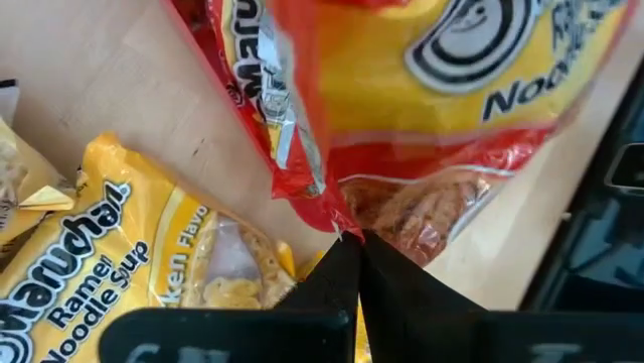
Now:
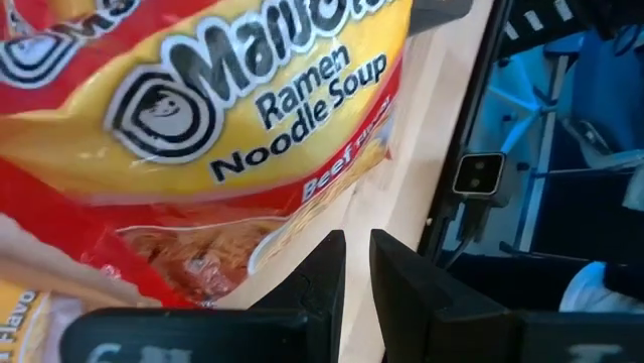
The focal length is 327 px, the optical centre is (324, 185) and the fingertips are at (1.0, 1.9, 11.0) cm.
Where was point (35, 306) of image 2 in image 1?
[207, 219]
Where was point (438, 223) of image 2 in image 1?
[578, 220]
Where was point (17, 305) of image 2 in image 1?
[194, 215]
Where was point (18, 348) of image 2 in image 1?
[193, 253]
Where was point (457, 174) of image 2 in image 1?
[614, 166]
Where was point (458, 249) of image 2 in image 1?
[604, 253]
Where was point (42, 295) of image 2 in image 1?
[212, 212]
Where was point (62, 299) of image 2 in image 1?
[225, 220]
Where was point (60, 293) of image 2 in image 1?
[224, 215]
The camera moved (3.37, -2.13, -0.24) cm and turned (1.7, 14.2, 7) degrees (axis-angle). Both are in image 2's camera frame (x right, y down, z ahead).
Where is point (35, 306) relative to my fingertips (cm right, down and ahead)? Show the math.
In image 1: (207, 219)
Lens distortion: small
Corrected for the turn = (207, 219) rotated by (-1.7, -14.2, -7) degrees = (110, 255)
Shift in x = 110 - 35 = 75 px
Pixels from centre = 110 - 324 = -214 px
Depth = (focal length * move right - pixels from centre * move ahead) / shift = (327 * 3.37 - (-214) * (-0.24)) / 75 = (1101.99 - 51.36) / 75 = 1050.63 / 75 = 14.0 cm
Right of the camera: about -12.6 cm
Down from the camera: about 5.2 cm
From the fingertips = (right, down, depth) - fingertips = (-12.6, 5.2, 14.0) - (1.0, 1.9, 11.0) = (-13.6, 3.3, 3.0) cm
Between the fingers? no
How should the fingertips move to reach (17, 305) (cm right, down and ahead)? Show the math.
In image 1: (194, 215)
Lens distortion: small
Corrected for the turn = (194, 215) rotated by (-1.7, -14.2, -7) degrees = (93, 253)
Shift in x = 93 - 17 = 76 px
Pixels from centre = 93 - 324 = -231 px
Depth = (focal length * move right - pixels from centre * move ahead) / shift = (327 * 3.37 - (-231) * (-0.24)) / 76 = (1101.99 - 55.44) / 76 = 1046.55 / 76 = 13.8 cm
Right of the camera: about -13.1 cm
Down from the camera: about 5.1 cm
From the fingertips = (right, down, depth) - fingertips = (-13.1, 5.1, 13.8) - (1.0, 1.9, 11.0) = (-14.1, 3.2, 2.8) cm
Between the fingers? no
